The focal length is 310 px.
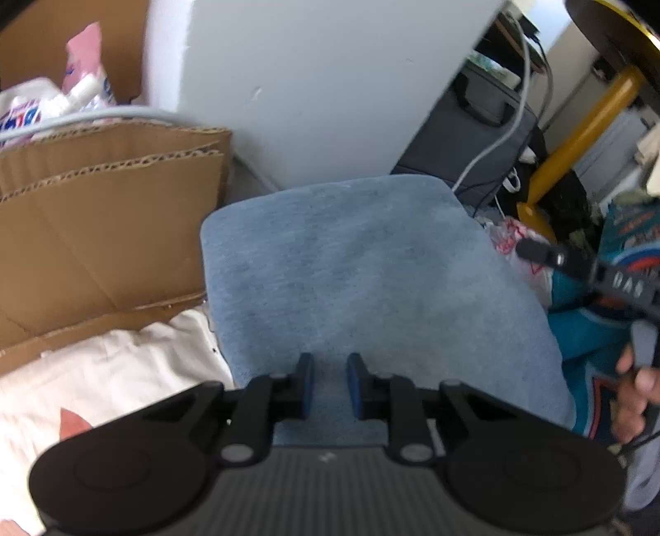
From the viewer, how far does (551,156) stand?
2.413ft

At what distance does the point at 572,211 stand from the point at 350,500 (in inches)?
51.23

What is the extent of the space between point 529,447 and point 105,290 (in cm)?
30.9

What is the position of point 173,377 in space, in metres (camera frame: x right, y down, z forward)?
(-0.146, 0.083, 0.258)

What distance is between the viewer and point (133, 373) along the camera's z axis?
0.247 meters

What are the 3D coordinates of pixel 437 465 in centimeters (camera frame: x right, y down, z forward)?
(2.4, 3.8, 5.6)

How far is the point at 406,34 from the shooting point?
0.176m

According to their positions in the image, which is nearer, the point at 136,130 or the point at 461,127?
the point at 136,130

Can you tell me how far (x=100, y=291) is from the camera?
22.8 cm

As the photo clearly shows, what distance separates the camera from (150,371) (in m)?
0.253

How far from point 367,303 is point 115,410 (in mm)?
254

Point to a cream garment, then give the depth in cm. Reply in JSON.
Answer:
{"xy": [124, 371], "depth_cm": 24.5}

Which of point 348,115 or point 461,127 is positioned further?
point 461,127

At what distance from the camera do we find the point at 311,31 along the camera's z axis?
0.150 meters

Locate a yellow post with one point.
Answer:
(578,140)

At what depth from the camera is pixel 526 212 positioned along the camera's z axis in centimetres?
83.6

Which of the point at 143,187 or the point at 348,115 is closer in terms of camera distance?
the point at 143,187

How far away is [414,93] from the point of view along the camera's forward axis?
0.242 m

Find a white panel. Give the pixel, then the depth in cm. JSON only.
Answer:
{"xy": [309, 83], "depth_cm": 18.9}

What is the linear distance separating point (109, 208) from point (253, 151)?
0.393ft

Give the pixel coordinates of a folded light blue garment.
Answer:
[371,280]
